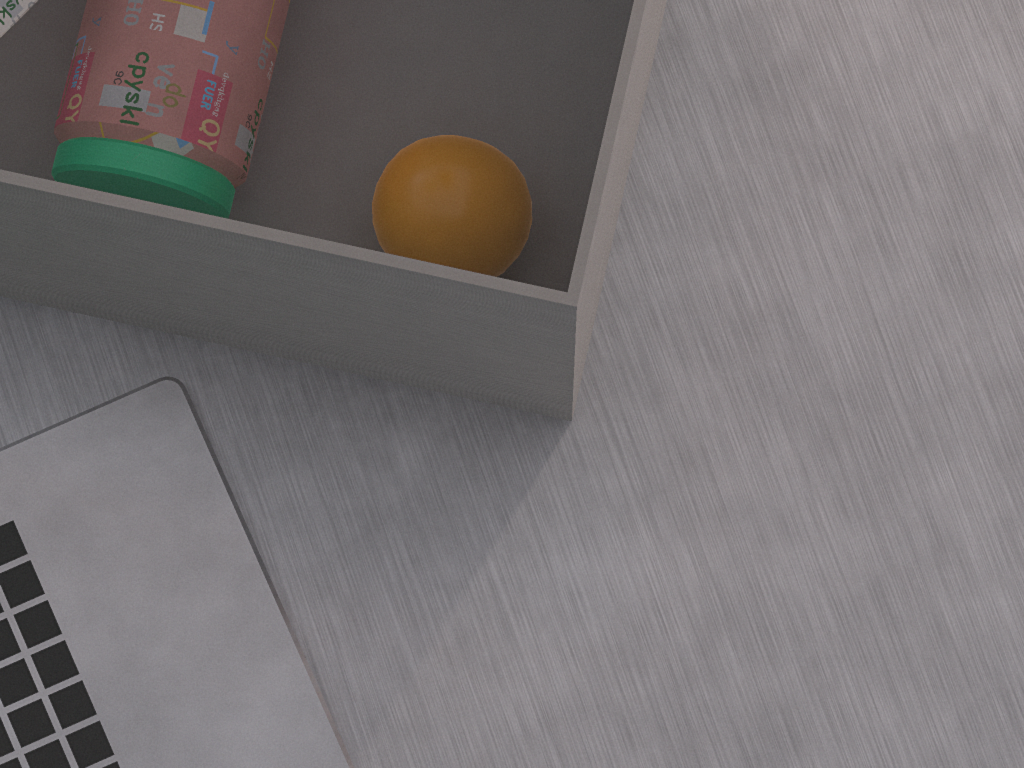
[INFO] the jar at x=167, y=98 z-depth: 1.71 metres.
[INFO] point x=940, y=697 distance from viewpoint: 1.75 metres.
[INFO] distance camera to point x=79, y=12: 1.81 metres.
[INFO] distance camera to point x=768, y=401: 1.77 metres.
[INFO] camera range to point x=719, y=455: 1.77 metres.
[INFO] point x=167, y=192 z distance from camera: 1.72 metres.
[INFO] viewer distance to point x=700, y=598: 1.76 metres.
